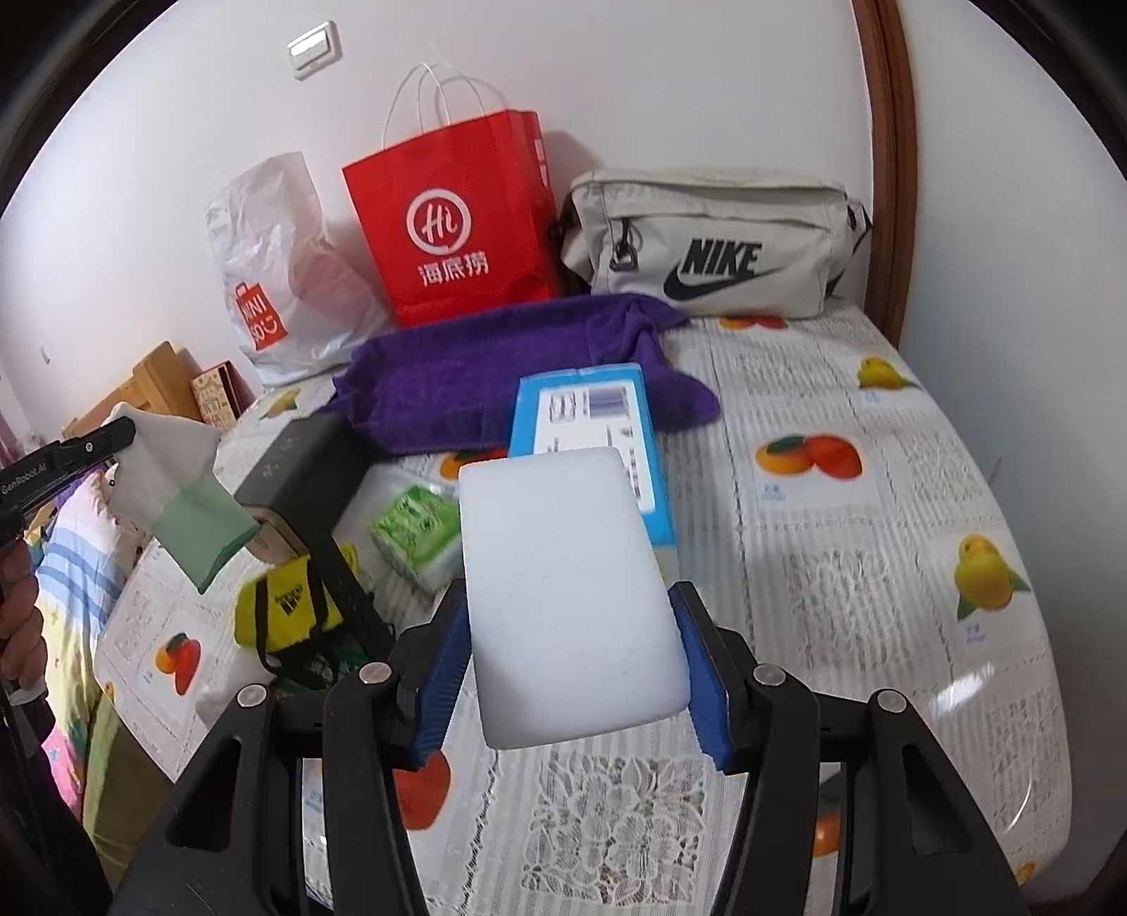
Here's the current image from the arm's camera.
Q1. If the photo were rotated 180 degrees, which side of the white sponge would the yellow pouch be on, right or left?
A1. right

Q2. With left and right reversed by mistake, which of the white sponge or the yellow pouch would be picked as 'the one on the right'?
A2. the yellow pouch

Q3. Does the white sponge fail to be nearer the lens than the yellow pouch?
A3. no

